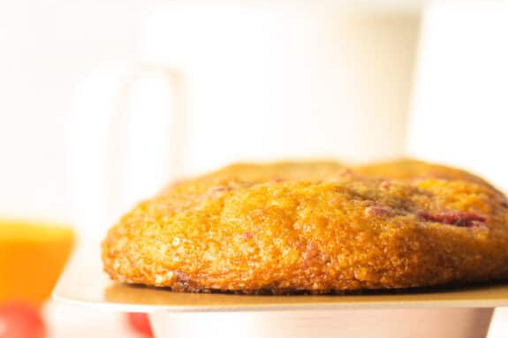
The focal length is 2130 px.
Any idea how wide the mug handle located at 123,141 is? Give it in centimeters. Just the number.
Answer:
3.5
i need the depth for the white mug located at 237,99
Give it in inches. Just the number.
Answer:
26.7
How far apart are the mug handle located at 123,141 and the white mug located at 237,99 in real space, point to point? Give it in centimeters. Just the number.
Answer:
5.5
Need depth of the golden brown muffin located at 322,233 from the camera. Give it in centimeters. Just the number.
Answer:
42.4
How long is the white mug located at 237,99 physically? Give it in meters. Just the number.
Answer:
0.115
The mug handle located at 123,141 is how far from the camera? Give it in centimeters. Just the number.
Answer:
63.7
